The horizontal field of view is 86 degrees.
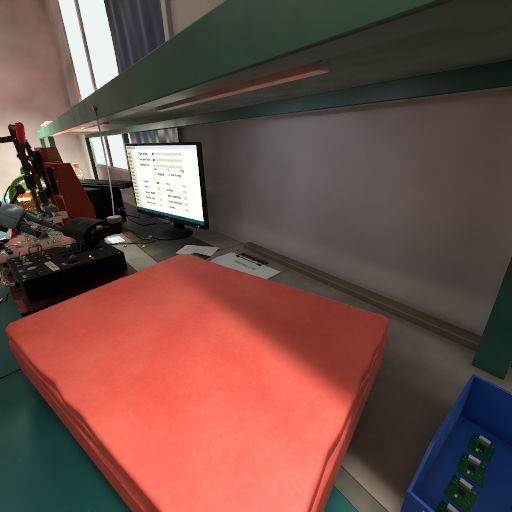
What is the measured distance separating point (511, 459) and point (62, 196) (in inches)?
42.13

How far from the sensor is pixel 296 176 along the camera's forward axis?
2.292 feet

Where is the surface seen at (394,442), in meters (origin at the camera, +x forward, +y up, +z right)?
(0.323, -0.222, 0.165)

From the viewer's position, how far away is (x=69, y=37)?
208.4 cm

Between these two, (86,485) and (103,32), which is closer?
(86,485)

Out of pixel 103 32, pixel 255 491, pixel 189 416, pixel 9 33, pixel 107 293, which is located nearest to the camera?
pixel 255 491

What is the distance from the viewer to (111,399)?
0.272m

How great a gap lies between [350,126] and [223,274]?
393mm

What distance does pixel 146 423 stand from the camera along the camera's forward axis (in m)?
0.247

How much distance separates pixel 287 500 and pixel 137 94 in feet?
1.609

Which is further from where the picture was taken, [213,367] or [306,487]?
[213,367]

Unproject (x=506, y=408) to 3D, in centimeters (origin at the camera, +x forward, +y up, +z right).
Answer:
(30.7, -17.2, 28.3)

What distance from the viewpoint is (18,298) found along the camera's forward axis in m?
0.629

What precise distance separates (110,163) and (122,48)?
0.919m

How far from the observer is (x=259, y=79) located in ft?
1.234

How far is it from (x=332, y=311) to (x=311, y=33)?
0.332m

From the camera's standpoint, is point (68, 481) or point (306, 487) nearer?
point (306, 487)

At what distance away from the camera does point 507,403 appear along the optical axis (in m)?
0.305

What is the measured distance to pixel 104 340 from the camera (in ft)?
1.160

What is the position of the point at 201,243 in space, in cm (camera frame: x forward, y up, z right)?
(97.3, 4.5, -19.5)

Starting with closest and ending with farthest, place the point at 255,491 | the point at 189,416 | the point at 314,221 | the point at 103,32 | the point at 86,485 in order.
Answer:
1. the point at 255,491
2. the point at 189,416
3. the point at 86,485
4. the point at 314,221
5. the point at 103,32

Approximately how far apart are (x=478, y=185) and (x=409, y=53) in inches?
9.76

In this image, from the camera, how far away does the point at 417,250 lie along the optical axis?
0.515 m
